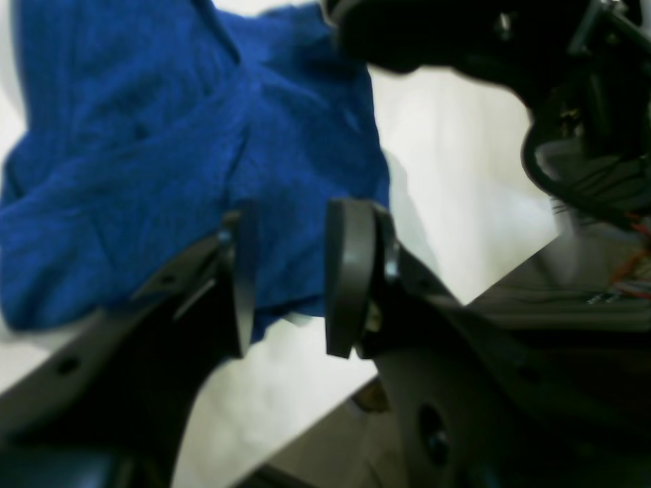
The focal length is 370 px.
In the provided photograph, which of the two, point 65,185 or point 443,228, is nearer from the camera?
point 65,185

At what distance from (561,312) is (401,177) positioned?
753 mm

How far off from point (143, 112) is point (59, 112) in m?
0.037

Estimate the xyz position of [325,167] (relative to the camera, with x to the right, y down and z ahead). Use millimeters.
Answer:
(-1, -53, 256)

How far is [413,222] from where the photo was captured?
0.336 metres

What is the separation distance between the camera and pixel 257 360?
208 millimetres

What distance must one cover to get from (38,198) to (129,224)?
0.037 m

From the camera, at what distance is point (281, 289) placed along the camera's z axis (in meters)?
0.217

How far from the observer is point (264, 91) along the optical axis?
0.230 metres

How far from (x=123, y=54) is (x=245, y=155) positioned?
0.078 meters

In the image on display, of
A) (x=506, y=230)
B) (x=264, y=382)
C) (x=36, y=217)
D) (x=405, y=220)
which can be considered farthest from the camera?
(x=506, y=230)

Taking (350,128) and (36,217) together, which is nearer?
(36,217)

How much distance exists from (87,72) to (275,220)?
0.387 ft

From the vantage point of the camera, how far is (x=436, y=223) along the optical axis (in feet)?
1.190

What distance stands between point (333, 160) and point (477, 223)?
0.231 metres

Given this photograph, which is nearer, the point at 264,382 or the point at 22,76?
the point at 22,76

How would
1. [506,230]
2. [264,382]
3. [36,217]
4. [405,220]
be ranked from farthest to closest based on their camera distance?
[506,230]
[405,220]
[264,382]
[36,217]

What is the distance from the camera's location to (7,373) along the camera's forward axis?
0.441ft

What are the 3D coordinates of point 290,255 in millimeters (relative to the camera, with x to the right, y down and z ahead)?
(-22, 7, 223)

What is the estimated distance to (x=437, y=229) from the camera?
1.191 ft

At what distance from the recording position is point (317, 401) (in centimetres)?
23.2

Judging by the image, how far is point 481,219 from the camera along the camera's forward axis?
428 millimetres

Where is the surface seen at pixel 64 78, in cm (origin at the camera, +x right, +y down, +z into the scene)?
(-11.8, -7.5, 16.0)
